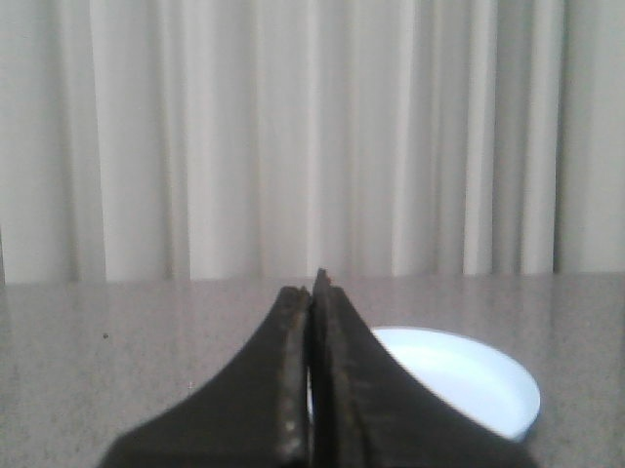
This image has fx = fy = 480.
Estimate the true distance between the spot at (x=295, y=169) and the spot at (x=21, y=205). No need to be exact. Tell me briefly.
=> Just about 41cm.
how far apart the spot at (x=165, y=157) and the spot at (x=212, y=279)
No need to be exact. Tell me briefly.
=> About 20cm.
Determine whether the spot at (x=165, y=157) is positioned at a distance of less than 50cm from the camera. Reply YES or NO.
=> NO
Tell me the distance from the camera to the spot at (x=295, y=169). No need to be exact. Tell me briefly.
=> That's 73cm.
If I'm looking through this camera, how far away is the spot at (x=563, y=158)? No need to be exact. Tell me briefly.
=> It's 74cm away.
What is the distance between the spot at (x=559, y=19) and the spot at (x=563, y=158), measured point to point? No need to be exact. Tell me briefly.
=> Straight line: 20cm.
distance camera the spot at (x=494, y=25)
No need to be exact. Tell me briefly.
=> About 70cm from the camera.
